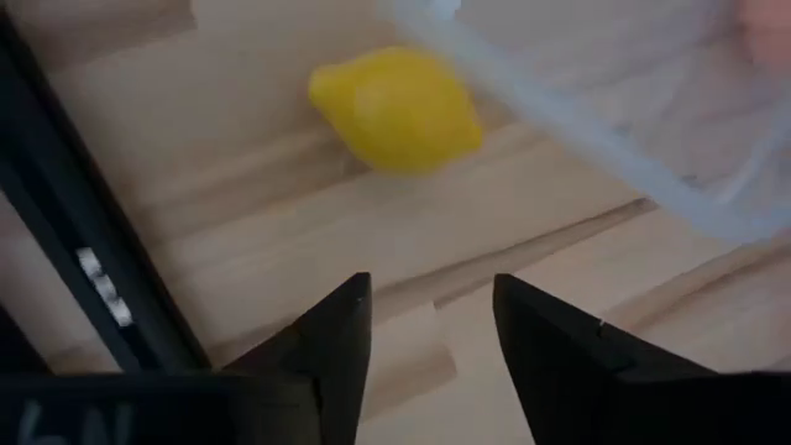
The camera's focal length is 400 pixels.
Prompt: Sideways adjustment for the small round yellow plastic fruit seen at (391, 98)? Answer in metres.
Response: Something like 0.013 metres to the left.

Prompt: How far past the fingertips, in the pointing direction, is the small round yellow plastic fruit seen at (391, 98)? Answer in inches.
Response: Estimated 1.6 inches.

